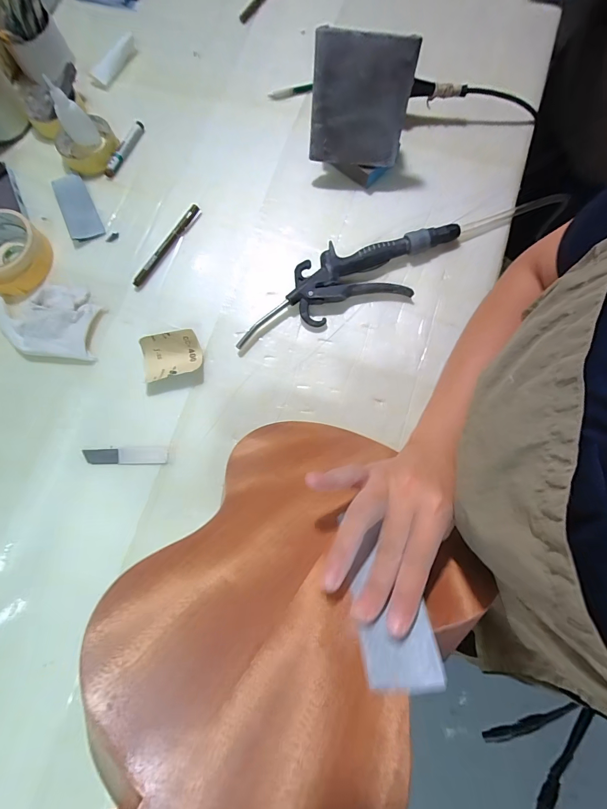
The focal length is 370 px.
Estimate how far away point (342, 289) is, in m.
0.456
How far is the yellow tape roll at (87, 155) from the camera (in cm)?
53.1
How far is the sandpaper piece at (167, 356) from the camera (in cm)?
45.9
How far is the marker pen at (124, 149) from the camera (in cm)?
53.4
